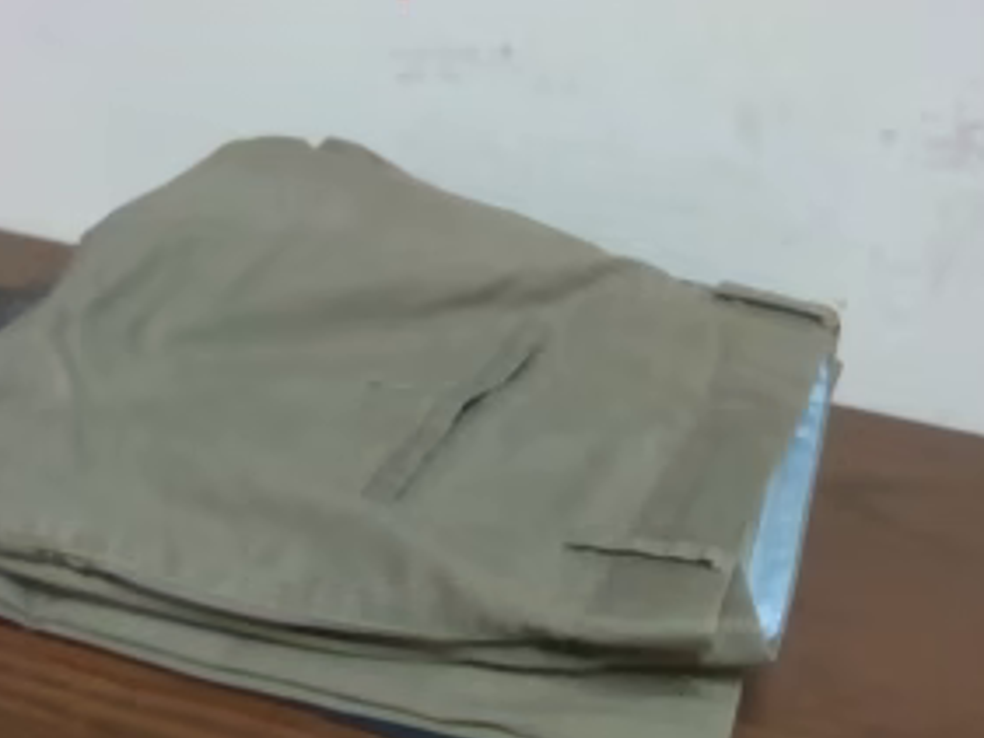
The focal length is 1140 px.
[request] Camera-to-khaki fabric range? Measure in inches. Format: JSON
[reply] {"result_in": 14.5}
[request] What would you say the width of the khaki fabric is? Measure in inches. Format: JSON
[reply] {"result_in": 10.3}
